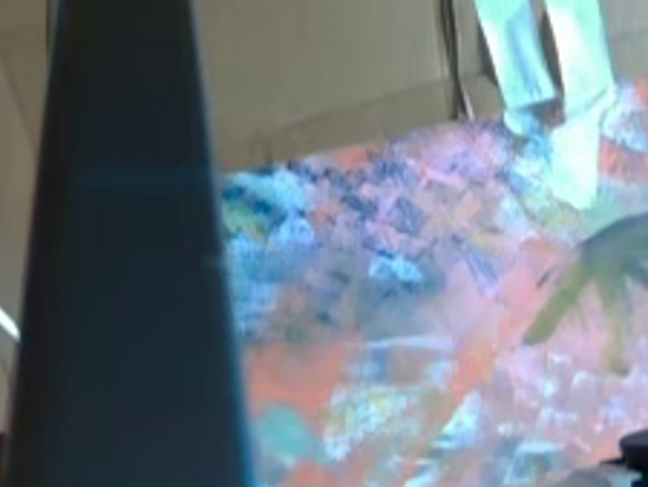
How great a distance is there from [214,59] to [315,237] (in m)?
0.25

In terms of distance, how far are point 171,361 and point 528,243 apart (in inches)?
43.29

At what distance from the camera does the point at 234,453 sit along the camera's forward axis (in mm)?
62

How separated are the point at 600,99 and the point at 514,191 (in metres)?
0.13

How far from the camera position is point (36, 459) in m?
0.06

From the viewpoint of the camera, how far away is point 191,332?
0.07 m

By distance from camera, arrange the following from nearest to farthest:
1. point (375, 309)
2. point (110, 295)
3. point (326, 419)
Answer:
point (110, 295) → point (375, 309) → point (326, 419)

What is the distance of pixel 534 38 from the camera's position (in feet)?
3.30

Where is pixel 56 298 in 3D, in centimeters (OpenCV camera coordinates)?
(-2.0, 0.4, 6.9)

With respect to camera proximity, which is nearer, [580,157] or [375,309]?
[580,157]

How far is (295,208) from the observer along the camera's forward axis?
3.502 feet

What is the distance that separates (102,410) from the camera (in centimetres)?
6.2

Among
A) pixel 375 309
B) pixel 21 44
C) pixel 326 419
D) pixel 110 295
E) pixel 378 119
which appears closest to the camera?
pixel 110 295

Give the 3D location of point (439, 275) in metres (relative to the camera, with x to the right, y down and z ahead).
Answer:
(0.129, 0.037, 1.150)

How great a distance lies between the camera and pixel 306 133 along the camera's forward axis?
101.8 centimetres

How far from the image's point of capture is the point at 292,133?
3.330 feet

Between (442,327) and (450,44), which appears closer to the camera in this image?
(450,44)

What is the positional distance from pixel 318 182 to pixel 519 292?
11.45 inches

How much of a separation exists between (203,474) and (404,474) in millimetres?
1301

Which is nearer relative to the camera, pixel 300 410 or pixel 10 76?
pixel 10 76

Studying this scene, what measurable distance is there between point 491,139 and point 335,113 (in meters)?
0.17

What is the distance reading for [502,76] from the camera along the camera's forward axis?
40.28 inches

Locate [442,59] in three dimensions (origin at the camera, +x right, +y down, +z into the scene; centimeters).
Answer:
(11.6, -19.0, 100.2)
